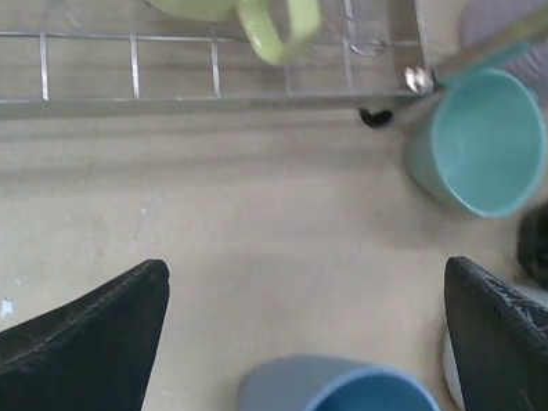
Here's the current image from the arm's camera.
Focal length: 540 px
- For the blue cup at (480, 154), what's the left/right correction for the gripper?
A. right: 11 cm B. left: 11 cm
- A.
- I want to know the distance between the gripper fingertips and the rack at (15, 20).
A. 12 cm B. 6 cm C. 43 cm D. 23 cm
- D.
- What's the depth of the blue cup at (480, 154) in this frame?
A. 5 cm B. 9 cm C. 38 cm D. 19 cm
- C.
